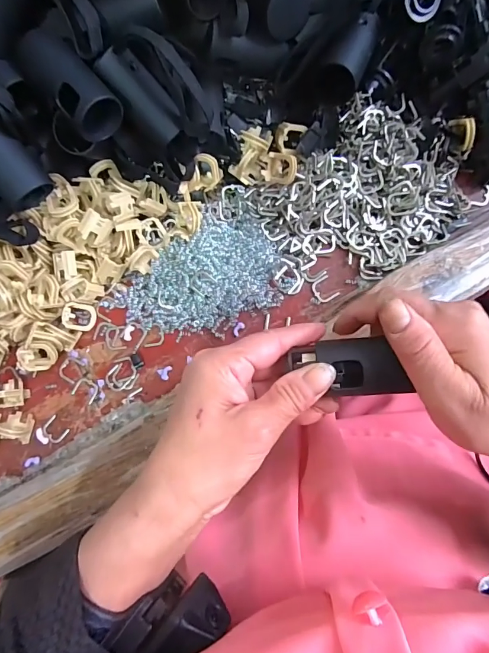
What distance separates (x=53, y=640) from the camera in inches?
6.58

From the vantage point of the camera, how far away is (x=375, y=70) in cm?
27.7

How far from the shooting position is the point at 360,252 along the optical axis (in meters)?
0.298

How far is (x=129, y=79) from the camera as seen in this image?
24.5cm

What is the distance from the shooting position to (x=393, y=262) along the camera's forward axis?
292mm

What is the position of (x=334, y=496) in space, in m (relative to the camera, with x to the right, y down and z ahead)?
(0.062, 0.117, 0.265)

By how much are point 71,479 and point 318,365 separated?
0.694 feet

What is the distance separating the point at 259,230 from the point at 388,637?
24.9 centimetres

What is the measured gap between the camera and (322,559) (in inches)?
9.34

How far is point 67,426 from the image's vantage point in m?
0.306

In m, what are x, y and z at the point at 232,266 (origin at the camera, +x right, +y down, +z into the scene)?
(-0.009, -0.045, 0.292)

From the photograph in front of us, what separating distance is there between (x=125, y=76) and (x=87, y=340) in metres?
0.189

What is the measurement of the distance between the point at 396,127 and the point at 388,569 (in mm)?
303

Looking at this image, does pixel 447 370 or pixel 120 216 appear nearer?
pixel 447 370

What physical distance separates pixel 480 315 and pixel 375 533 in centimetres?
15.3

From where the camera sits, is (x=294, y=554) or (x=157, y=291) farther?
(x=157, y=291)

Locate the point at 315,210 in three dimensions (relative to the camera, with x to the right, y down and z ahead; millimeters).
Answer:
(54, -88, 295)

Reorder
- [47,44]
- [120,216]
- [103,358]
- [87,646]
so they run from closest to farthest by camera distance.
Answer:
[87,646]
[47,44]
[120,216]
[103,358]

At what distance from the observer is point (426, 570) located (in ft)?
0.738

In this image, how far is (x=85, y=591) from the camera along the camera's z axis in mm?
176

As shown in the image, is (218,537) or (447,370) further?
(218,537)

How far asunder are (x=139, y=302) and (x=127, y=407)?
0.083 meters

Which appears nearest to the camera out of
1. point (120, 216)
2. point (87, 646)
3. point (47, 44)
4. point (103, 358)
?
point (87, 646)
